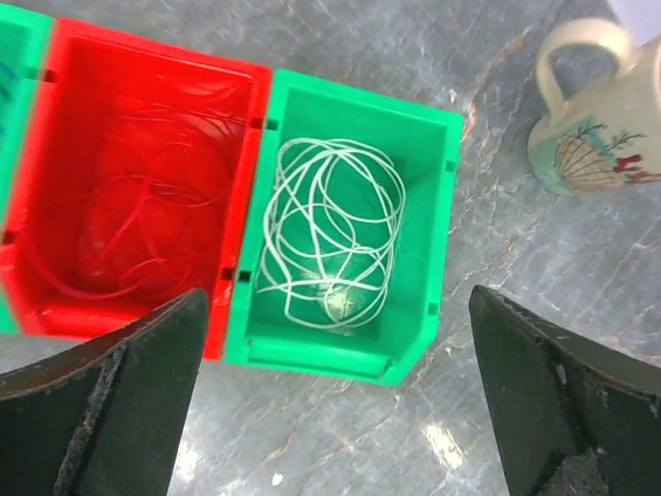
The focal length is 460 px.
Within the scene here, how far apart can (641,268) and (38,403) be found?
0.448 m

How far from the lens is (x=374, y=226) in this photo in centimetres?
34.8

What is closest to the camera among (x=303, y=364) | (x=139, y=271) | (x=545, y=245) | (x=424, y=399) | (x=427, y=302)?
(x=427, y=302)

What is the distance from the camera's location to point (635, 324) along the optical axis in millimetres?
383

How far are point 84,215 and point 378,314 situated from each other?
0.709 feet

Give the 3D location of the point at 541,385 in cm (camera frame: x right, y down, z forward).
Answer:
(4.5, 2.9, 9.5)

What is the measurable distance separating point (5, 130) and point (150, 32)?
140 mm

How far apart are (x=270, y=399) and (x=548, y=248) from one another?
25.3cm

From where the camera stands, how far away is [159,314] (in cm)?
11.9

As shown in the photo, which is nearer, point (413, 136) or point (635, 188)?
point (413, 136)

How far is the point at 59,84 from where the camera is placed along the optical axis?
24.9 cm

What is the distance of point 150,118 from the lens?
32.8 cm

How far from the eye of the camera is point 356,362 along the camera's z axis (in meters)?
0.299

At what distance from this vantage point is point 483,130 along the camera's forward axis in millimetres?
374

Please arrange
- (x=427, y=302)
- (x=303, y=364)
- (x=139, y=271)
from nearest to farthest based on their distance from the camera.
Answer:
(x=427, y=302) → (x=303, y=364) → (x=139, y=271)

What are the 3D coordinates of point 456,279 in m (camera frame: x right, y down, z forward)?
(0.100, 0.024, 0.360)

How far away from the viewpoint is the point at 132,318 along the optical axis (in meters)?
0.278

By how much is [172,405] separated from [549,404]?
90 millimetres

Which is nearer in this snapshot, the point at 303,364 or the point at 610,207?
the point at 303,364

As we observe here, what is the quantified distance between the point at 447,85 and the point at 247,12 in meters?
0.168

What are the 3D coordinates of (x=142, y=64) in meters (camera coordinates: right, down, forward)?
(-0.111, -0.108, 0.269)

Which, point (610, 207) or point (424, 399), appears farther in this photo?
point (610, 207)

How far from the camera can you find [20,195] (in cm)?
24.1
